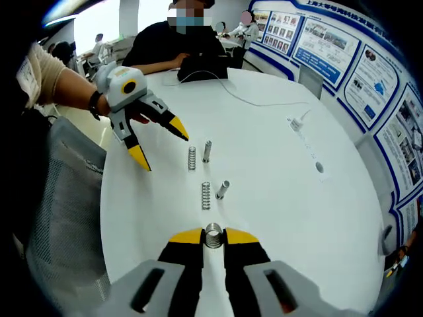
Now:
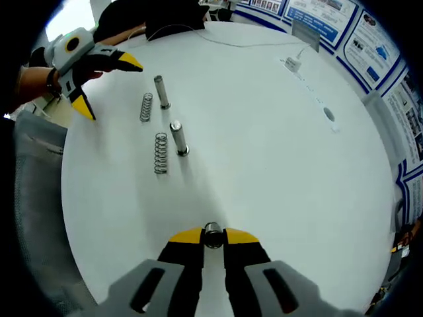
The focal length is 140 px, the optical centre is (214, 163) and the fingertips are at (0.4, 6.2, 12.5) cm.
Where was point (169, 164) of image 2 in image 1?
[211, 204]
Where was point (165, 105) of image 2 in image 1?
[206, 159]
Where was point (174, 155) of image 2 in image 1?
[214, 198]
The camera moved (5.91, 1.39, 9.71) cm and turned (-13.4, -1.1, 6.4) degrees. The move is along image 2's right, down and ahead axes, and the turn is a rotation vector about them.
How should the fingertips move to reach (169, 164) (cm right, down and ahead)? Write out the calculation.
Same point in image 1: (211, 204)
Lens distortion: small
Corrected for the turn = (211, 204) rotated by (13.4, 1.1, -6.4) degrees = (216, 170)
Disparity in x = 216 - 169 = 47 px
Pixels from centre = 216 - 214 = 2 px
Depth = (focal length · move right - pixels from centre · move ahead) / disparity = (140 · 5.91 - 2 · 9.71) / 47 = (827.4 - 19.42) / 47 = 807.98 / 47 = 17.2 cm
Right of the camera = (x - centre x) · depth / focal length = (169 - 214) · 17.2 / 140 = -5.5 cm
Down from the camera = (y - centre y) · depth / focal length = (164 - 163) · 17.2 / 140 = 0.1 cm
Offset = (right, down, depth) - fingertips = (-5.5, 0.1, 17.2) - (0.4, 6.2, 12.5) = (-5.9, -6.1, 4.7) cm
Would closing now pinch that exact spot? no
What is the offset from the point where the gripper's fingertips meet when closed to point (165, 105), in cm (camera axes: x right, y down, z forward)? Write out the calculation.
Same point in image 1: (206, 159)
Lens distortion: too large to triangulate
Depth by eye ≈ 18.9 cm
Right of the camera ≈ -7.3 cm
Down from the camera ≈ -8.7 cm
Offset = (right, down, depth) - fingertips = (-7.3, -8.7, 18.9) - (0.4, 6.2, 12.5) = (-7.7, -14.9, 6.4) cm
Would closing now pinch that exact spot? no
